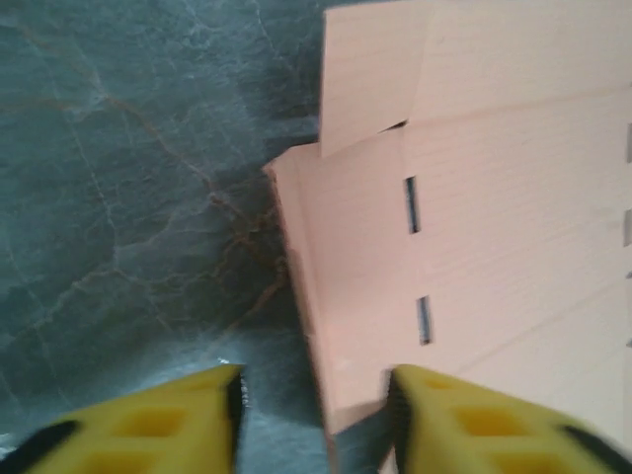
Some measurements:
Between the point at 134,337 and the point at 457,298, the more distant from the lens is the point at 457,298.
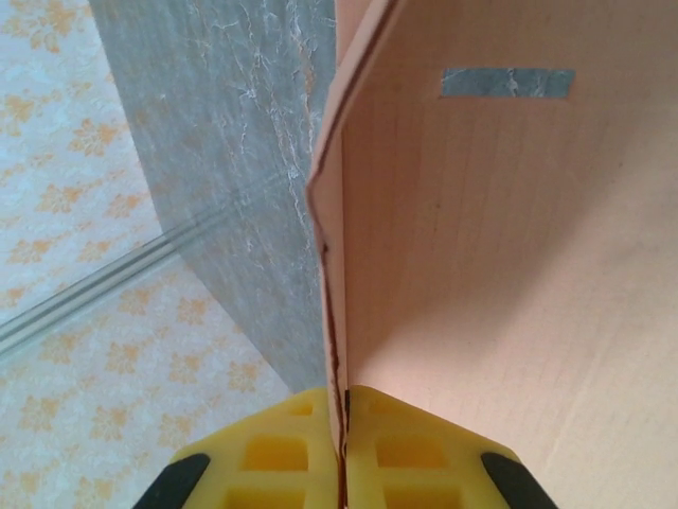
Between the point at 108,181 and the point at 110,265, the more distant from the lens is the point at 110,265.
